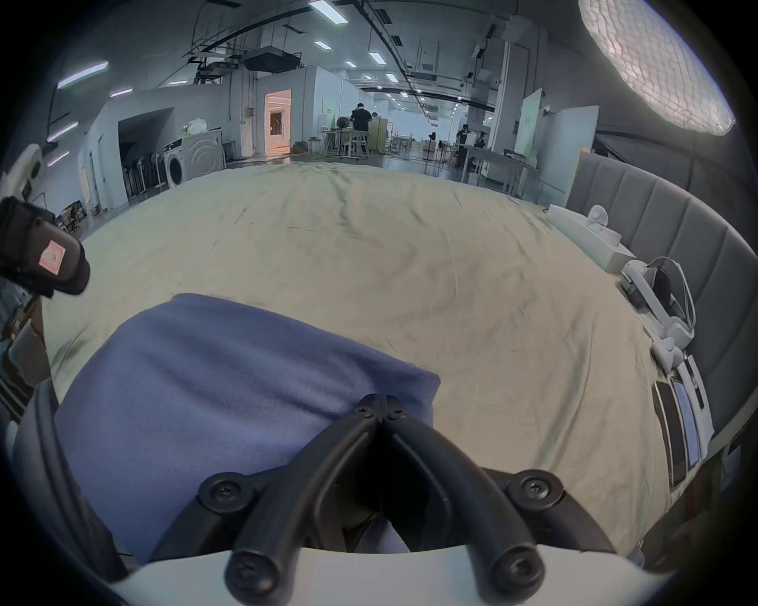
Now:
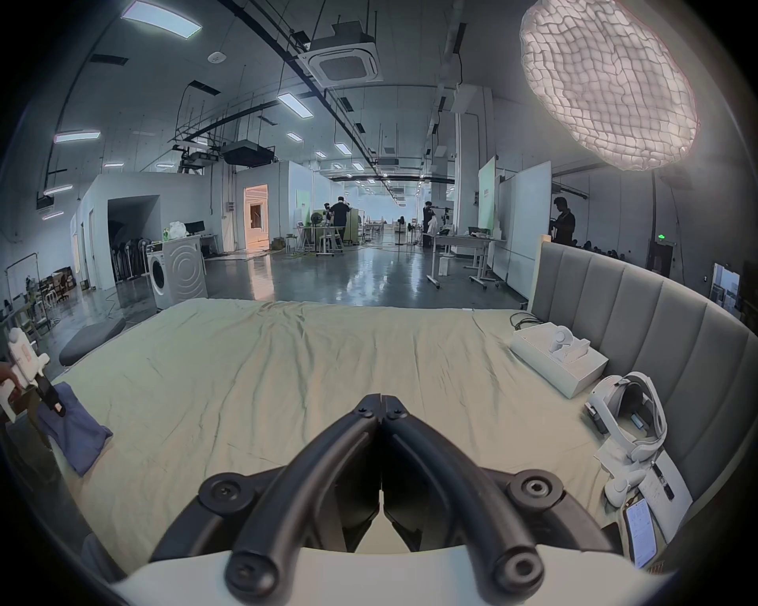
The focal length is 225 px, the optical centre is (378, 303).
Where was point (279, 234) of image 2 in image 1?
[301, 138]
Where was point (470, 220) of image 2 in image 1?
[506, 145]
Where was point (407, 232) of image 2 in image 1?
[437, 150]
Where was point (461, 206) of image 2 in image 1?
[498, 132]
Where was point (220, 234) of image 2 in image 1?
[238, 139]
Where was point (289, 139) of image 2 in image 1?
[316, 48]
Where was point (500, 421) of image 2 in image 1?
[544, 251]
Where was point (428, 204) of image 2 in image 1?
[463, 126]
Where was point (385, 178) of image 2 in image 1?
[419, 93]
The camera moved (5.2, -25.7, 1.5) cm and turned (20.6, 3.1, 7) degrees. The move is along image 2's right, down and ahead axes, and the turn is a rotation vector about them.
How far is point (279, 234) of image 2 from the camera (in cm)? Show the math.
Same point in image 1: (301, 138)
Lens distortion: too large to triangulate
Estimated depth ≈ 661.7 cm
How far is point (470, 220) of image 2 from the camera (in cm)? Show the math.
Same point in image 1: (506, 145)
Lens distortion: too large to triangulate
Estimated depth ≈ 532.4 cm
